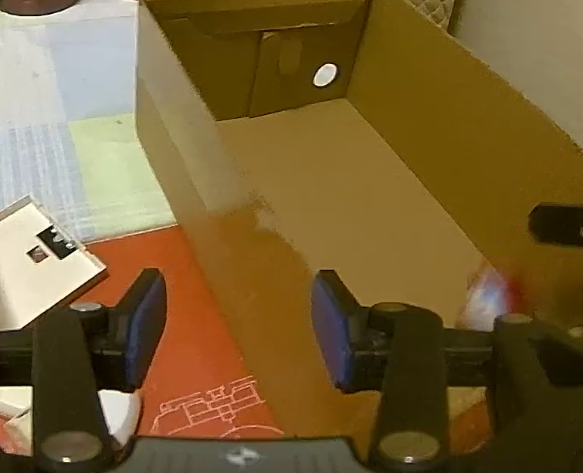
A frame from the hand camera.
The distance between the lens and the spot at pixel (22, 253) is 14.3 inches.
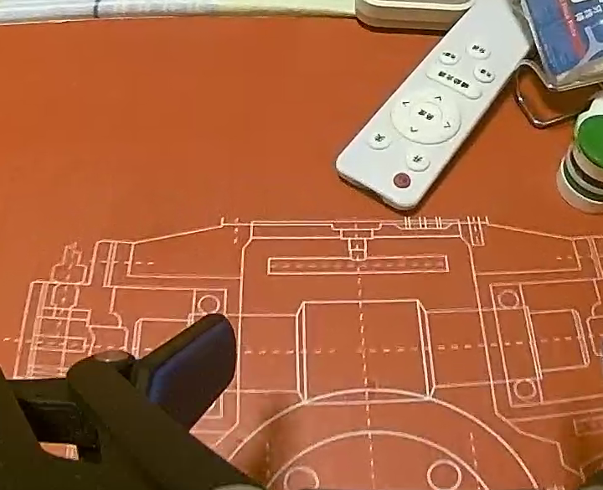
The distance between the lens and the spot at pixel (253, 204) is 10.3 inches.
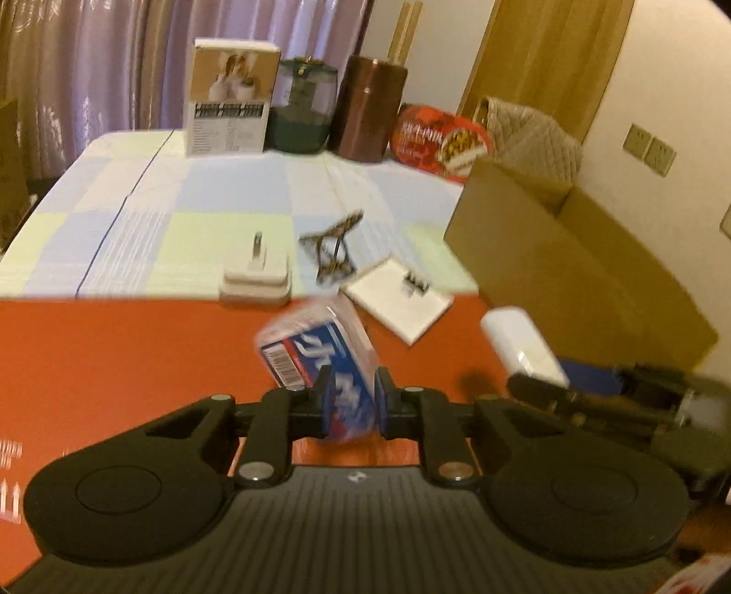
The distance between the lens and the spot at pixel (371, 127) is 22.0 inches.
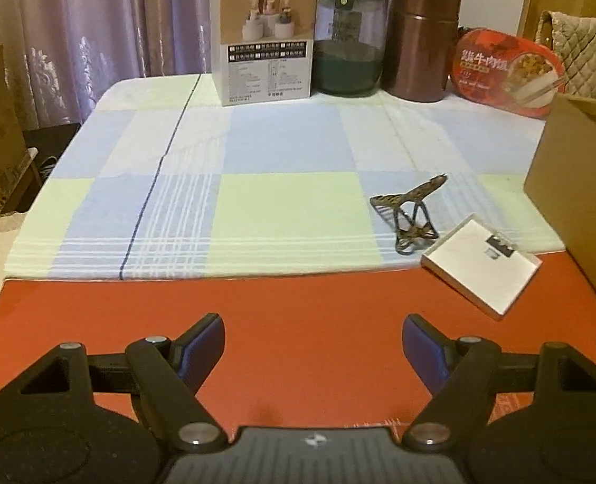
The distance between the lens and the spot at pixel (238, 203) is 15.0 inches.
